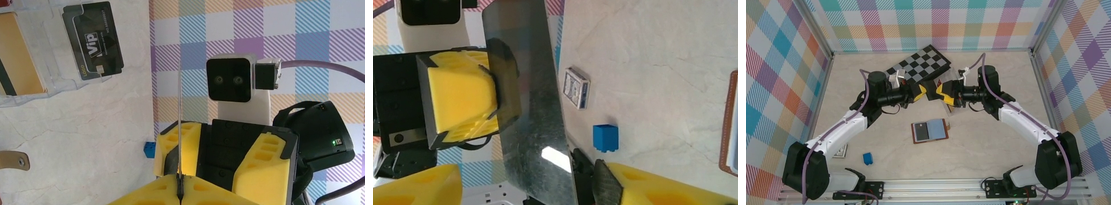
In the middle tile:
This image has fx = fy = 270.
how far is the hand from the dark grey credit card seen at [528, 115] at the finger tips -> 23 millimeters
